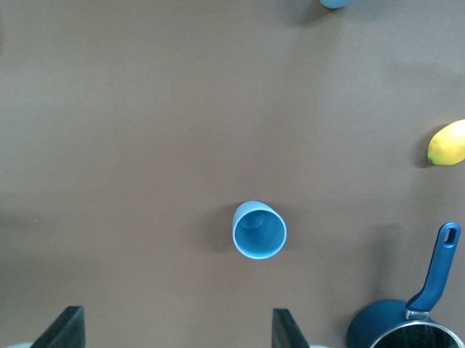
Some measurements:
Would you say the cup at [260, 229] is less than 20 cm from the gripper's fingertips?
nope
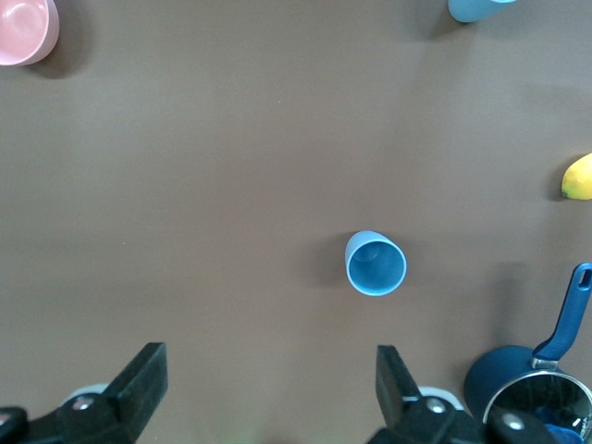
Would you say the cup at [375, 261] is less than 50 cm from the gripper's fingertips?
yep
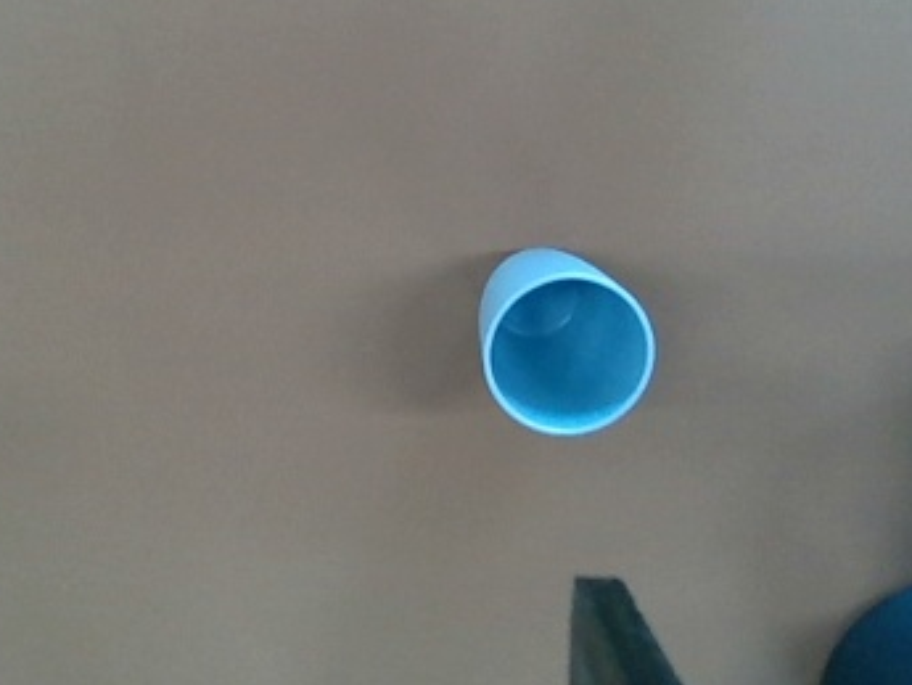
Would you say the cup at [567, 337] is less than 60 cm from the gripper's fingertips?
yep
